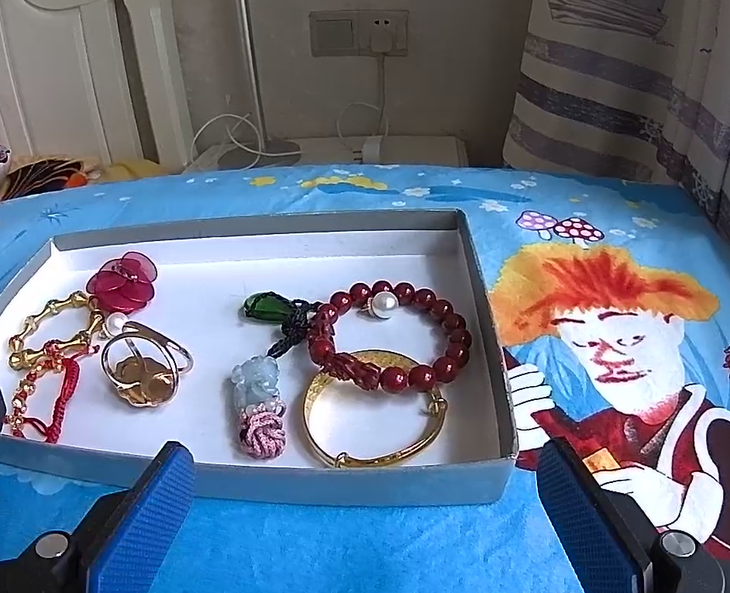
- How far apart, point to point, are the surface at (163, 125) and the surface at (604, 514), in centimeters?
= 95.6
- How much farther into the scene does the surface at (163, 125) lie than the surface at (604, 514), in centimeters?
= 76.4
- From the camera, how far is the surface at (539, 286), in centimeters?
= 26.5
- Is the surface at (658, 257) located more distant from the camera compared to the surface at (631, 204)?
= No.
- More than 41 cm between the camera and the surface at (224, 398)?
= No.
